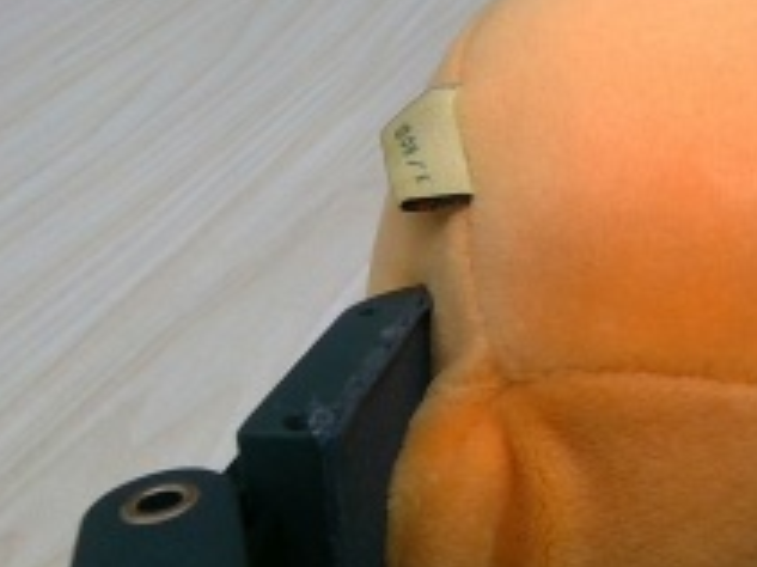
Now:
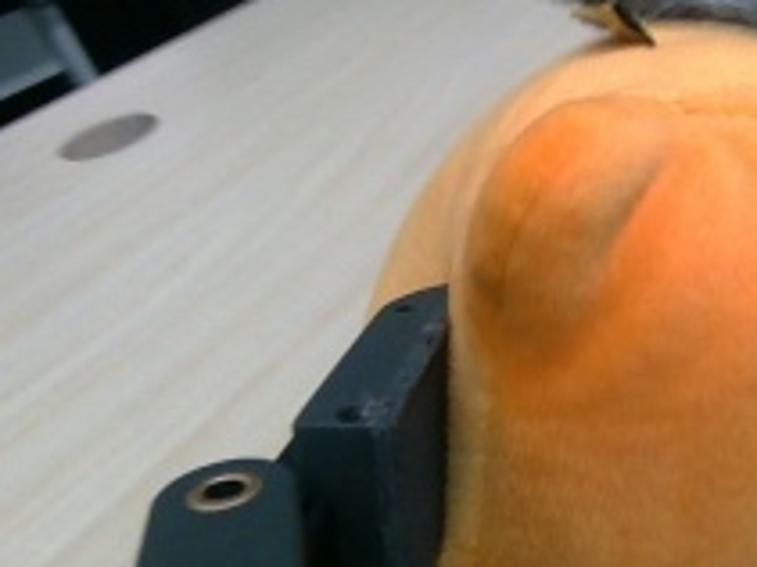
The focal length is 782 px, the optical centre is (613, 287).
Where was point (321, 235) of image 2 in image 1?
[283, 67]
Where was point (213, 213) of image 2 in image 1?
[160, 46]
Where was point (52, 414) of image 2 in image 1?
[22, 233]
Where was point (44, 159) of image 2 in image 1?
out of view
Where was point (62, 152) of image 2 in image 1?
out of view
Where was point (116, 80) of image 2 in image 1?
out of view
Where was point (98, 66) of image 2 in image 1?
out of view
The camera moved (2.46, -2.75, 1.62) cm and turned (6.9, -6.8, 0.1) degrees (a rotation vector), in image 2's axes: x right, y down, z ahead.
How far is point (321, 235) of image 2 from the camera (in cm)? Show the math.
In image 1: (283, 67)
Lens distortion: small
Without the rotation = (283, 67) rotated by (-6.9, 6.8, -0.1) degrees = (394, 173)
Disparity in x = 394 − 321 = 73 px
Pixels from centre = 394 − 613 = -219 px
Depth = (focal length × move right − pixels from centre × move ahead) ÷ disparity = (782 × 2.46 − (-219) × 1.62) ÷ 73 = (1923.72 − (-354.78)) ÷ 73 = 2278.5 ÷ 73 = 31.2 cm
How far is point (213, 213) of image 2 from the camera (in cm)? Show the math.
In image 1: (160, 46)
Lens distortion: small
Without the rotation = (160, 46) rotated by (-6.9, 6.8, -0.1) degrees = (287, 157)
Disparity in x = 287 − 213 = 74 px
Pixels from centre = 287 − 613 = -326 px
Depth = (focal length × move right − pixels from centre × move ahead) ÷ disparity = (782 × 2.46 − (-326) × 1.62) ÷ 74 = (1923.72 − (-528.12)) ÷ 74 = 2451.84 ÷ 74 = 33.1 cm
